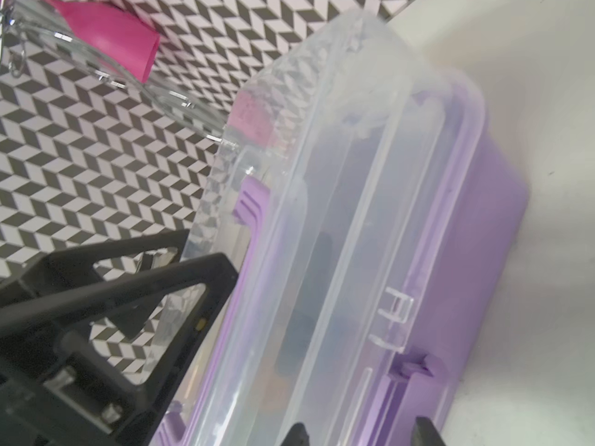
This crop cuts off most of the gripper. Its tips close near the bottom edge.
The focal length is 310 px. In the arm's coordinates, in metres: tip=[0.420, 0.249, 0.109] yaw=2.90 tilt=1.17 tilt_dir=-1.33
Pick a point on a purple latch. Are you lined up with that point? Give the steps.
Purple latch: at (397, 405)
Spot straight below the gripper: (481, 436)
Error right in the picture: about -0.007 m
Error up in the picture: about 0.010 m
Picture right, in the arm's axes = (cos(yaw), sin(yaw)) = (cos(2.90), sin(2.90)) = (-0.971, 0.239)
Picture up, in the arm's axes = (-sin(yaw), cos(yaw)) = (-0.239, -0.971)
Move = error right * picture right + error up * picture up = -0.007 * (-0.971, 0.239) + 0.010 * (-0.239, -0.971) = (0.004, -0.011) m
Goal = tip + move = (0.420, 0.249) + (0.004, -0.011) = (0.424, 0.238) m
Length of the move = sqrt(0.004^2 + (-0.011)^2) = 0.012 m
Lined up (within 0.02 m)? 0.012 < 0.02, so yes
